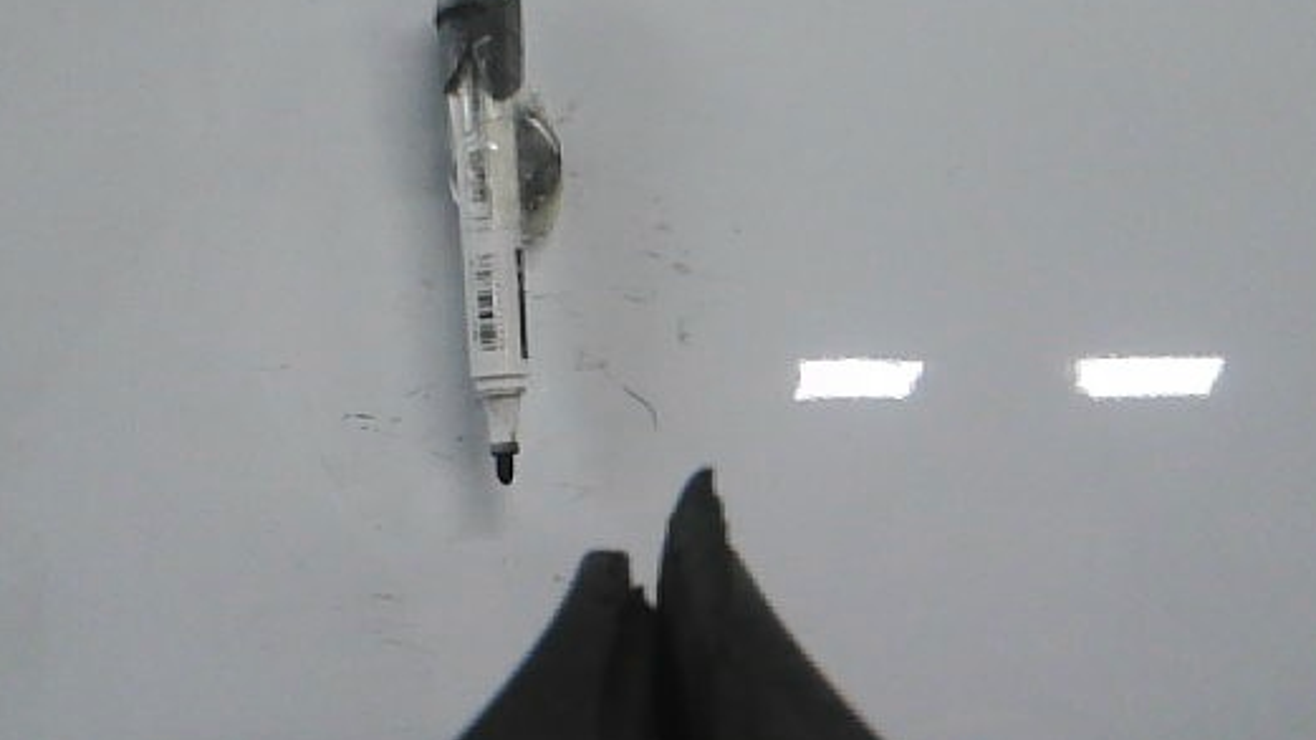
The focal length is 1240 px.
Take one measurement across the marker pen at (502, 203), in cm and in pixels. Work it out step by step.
True size ≈ 2.9 cm
Edge pixels: (454, 209), (560, 198)
Apparent size = √((560 - 454)² + (209 - 198)²) = 107 px
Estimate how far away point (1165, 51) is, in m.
0.324
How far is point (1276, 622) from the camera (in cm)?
31.2
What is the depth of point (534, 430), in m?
0.324
